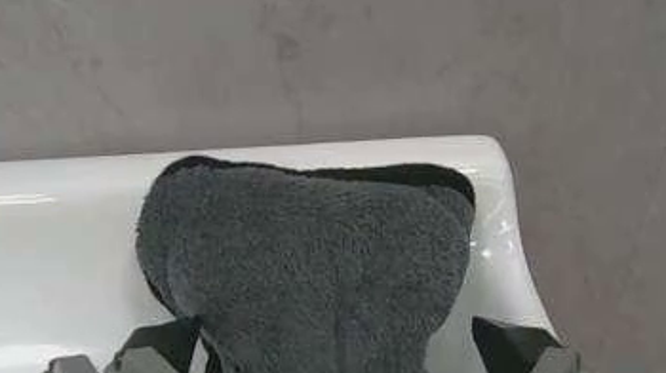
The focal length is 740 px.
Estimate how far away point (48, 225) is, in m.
0.251
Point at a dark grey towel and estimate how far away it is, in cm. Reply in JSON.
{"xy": [320, 276], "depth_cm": 20.1}
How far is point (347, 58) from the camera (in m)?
0.253
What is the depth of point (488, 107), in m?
0.273
